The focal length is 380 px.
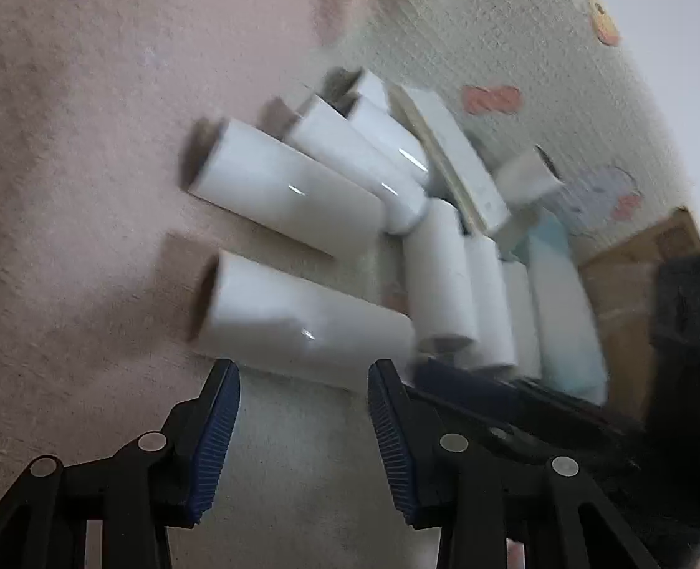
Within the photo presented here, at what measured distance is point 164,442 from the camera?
0.232ft

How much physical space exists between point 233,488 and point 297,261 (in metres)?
0.122

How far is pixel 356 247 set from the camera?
20.3 centimetres

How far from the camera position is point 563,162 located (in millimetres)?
341

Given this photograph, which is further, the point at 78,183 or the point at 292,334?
the point at 292,334

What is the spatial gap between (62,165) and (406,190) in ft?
0.648

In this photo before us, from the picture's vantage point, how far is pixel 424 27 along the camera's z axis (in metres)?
0.254

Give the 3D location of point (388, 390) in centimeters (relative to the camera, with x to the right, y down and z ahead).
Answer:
(1.1, 2.9, 10.2)

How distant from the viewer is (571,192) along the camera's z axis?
0.370 meters

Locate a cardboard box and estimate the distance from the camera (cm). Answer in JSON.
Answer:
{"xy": [637, 281], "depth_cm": 25.5}

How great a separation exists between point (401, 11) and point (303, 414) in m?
0.294

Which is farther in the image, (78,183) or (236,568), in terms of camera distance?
(236,568)

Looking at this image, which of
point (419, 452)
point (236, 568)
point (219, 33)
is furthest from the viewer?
point (219, 33)

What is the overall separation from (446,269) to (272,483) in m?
0.158

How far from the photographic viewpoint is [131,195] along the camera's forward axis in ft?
0.431

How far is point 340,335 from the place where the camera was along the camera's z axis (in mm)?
160

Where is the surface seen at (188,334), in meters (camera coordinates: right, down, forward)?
(-0.069, 0.022, 0.153)

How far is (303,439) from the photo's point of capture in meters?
0.173
